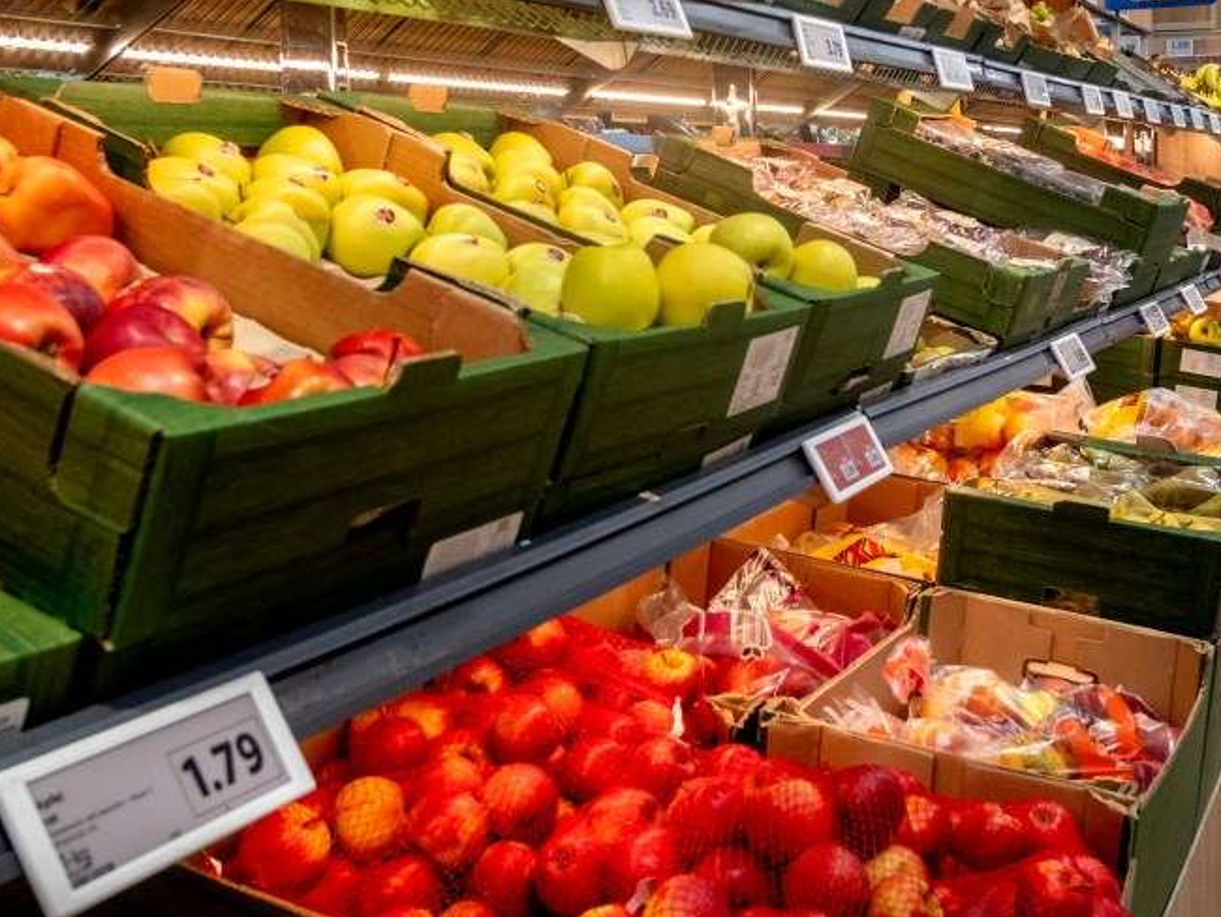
> From this vantage point, how far off is the price tag at pixel 147,792?
Depth: 60.6 centimeters.
> Tell me the distance from the camera to pixel 170,801.
Roughly 61.3 centimeters from the viewpoint.
> Judge whether pixel 124,797 lies more than 40 centimeters away from the camera. True or false?
true
